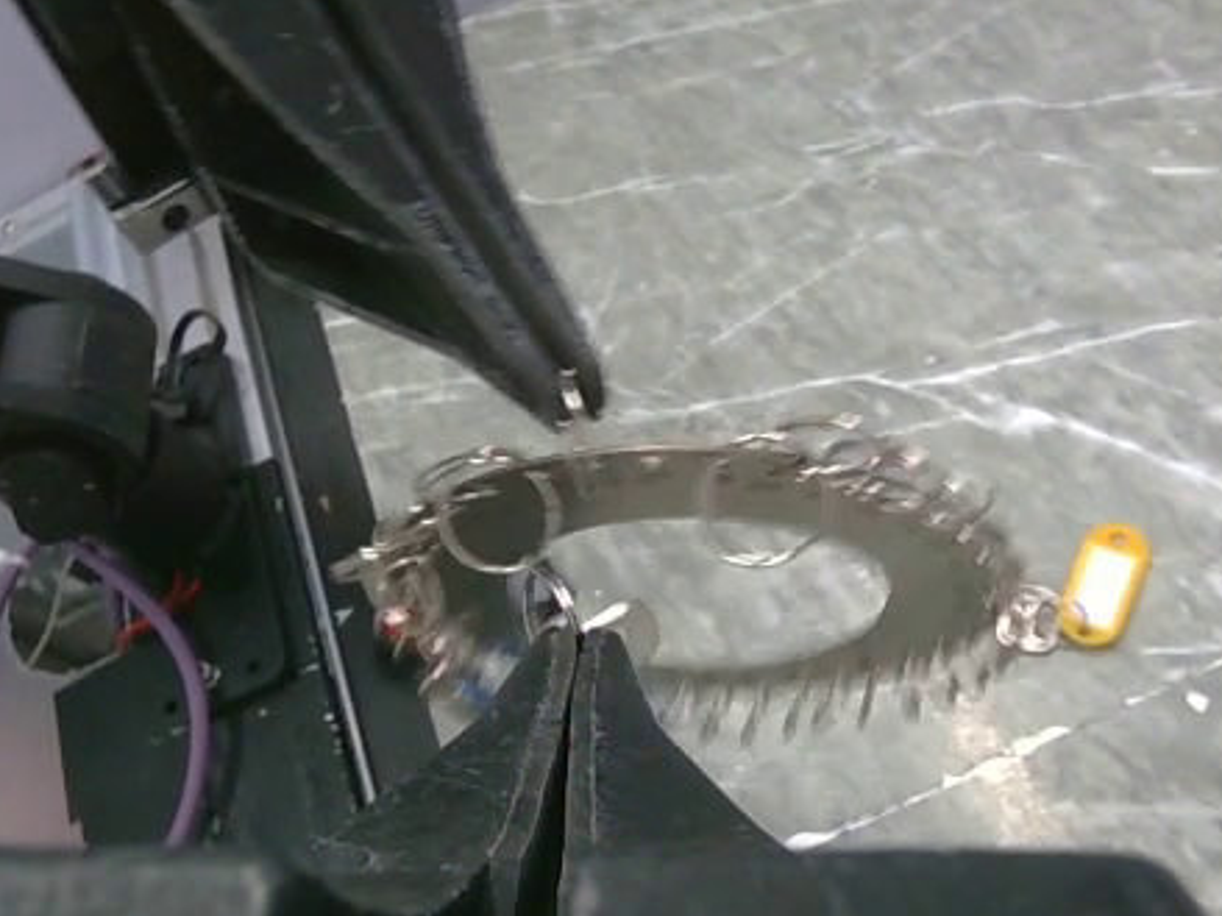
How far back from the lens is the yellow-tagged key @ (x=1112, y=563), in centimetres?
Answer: ~38.5 cm.
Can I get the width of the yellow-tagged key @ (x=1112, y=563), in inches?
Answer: ~0.9 in.
